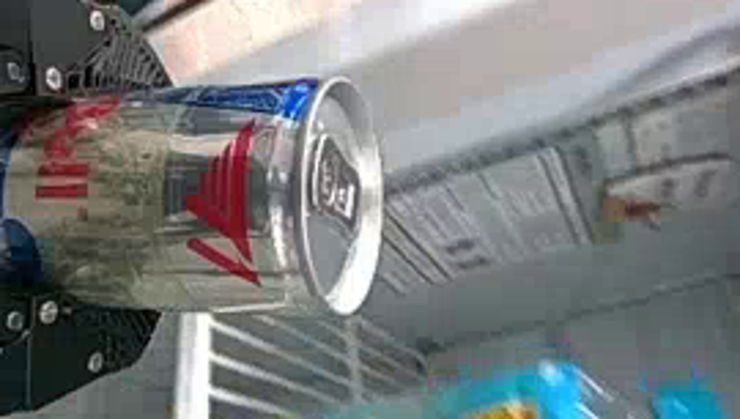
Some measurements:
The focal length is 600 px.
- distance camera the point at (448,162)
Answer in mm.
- 310 mm
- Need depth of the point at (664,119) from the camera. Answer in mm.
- 295 mm
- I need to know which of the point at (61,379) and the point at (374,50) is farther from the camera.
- the point at (374,50)
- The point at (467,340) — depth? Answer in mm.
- 560 mm
